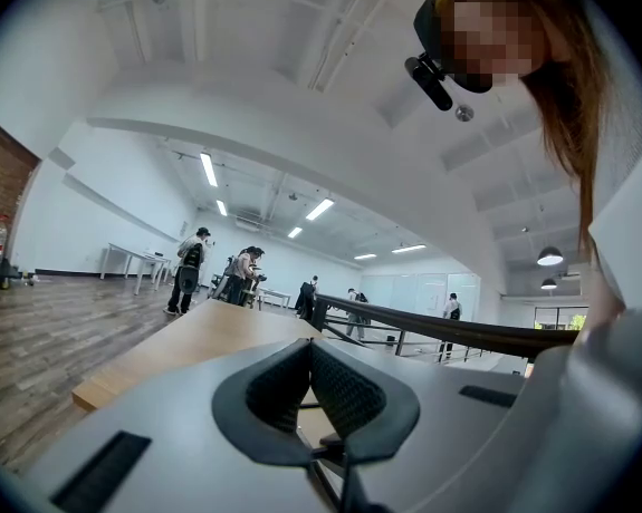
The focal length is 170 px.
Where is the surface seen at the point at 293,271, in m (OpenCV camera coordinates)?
(-1.008, 0.548, 6.024)

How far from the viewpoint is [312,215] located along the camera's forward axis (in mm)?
4275

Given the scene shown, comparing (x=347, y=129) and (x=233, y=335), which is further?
(x=347, y=129)

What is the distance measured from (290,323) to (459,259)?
3493mm

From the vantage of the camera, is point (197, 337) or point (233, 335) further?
point (233, 335)

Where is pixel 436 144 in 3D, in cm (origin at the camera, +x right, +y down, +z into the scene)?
(211.9, -203.2, 243.9)

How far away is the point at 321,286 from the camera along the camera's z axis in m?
6.171

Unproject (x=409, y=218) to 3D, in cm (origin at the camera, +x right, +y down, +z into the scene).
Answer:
(124.2, -53.9, 221.7)

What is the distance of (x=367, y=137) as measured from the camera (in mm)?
2022

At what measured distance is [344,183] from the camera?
71.30 inches

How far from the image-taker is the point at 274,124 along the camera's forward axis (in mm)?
1529

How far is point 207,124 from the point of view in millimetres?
1252

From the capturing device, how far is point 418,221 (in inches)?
90.49

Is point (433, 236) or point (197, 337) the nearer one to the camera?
point (197, 337)

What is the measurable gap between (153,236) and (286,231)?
174.52 inches

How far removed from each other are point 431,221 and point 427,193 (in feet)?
1.533

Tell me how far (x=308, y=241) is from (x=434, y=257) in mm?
4443

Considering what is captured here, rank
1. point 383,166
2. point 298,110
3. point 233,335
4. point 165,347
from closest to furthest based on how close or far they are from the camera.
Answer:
point 165,347, point 233,335, point 298,110, point 383,166

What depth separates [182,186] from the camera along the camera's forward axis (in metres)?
4.183

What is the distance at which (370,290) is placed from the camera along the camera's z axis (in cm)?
619.5

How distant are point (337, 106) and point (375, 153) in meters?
0.846

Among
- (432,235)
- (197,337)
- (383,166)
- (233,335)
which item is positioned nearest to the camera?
(197,337)

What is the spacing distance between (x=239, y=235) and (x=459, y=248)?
6.663 meters
